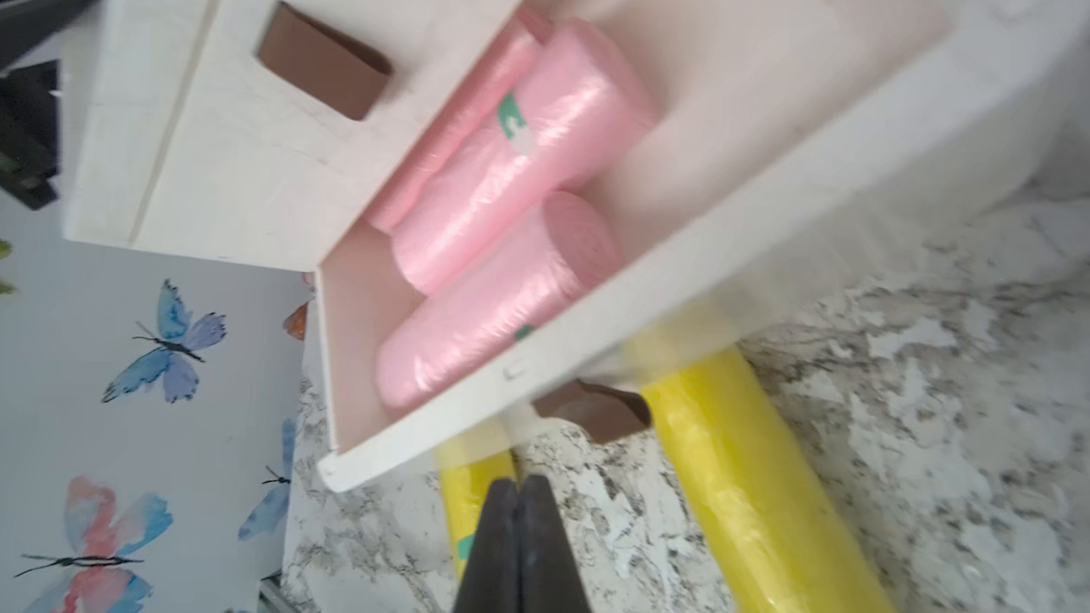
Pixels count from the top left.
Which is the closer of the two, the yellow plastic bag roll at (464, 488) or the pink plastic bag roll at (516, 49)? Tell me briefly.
the pink plastic bag roll

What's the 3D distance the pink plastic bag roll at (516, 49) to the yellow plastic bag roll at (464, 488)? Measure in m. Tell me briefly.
Around 0.244 metres, point to point.

